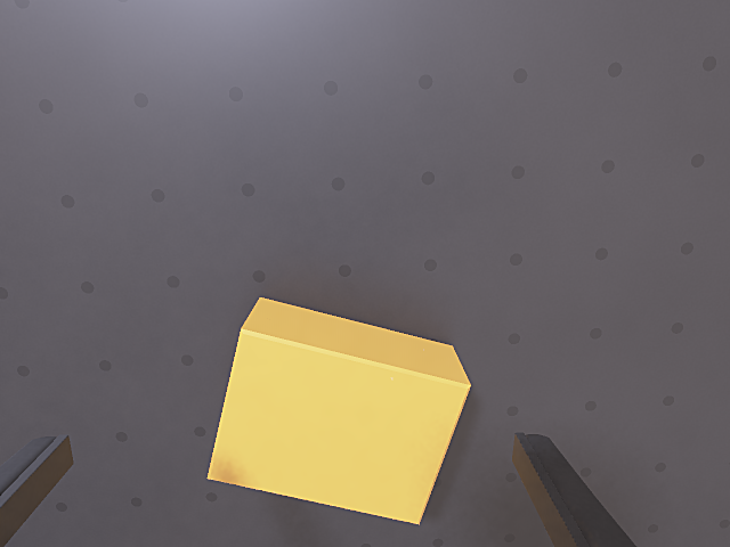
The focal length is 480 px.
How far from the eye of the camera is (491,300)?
16.2 centimetres

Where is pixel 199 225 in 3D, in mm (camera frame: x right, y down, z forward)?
(-53, -15, 153)

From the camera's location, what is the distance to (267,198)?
0.497ft

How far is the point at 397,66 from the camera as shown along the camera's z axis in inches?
5.58

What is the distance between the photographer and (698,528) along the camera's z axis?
189 mm

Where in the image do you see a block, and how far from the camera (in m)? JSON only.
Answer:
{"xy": [338, 411], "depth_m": 0.139}

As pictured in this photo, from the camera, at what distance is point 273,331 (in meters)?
0.137

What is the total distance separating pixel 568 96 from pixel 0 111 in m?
0.169

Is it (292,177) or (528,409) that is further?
(528,409)

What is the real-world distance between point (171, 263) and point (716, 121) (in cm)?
17.6

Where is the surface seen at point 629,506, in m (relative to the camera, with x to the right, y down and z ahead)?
(0.102, 0.090, 0.186)

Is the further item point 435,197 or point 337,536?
point 337,536

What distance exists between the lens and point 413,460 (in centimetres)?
14.4

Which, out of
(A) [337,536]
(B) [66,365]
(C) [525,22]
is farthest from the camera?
(A) [337,536]

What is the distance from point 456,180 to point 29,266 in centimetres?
14.0

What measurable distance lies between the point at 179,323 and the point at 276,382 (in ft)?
0.156

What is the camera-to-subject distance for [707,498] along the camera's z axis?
18.5 centimetres

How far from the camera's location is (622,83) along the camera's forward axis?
14.4cm
